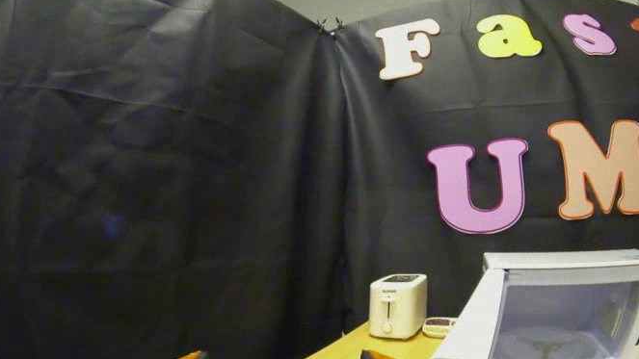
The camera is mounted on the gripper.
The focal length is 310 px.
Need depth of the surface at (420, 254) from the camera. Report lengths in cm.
It's about 89.7 cm away.
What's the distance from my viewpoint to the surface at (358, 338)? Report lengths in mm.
That's 665 mm.
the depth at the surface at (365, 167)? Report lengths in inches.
The depth is 41.5 in.
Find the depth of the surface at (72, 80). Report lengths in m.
It's 0.407 m away.
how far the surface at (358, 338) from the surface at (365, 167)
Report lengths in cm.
My estimate is 62.6 cm.
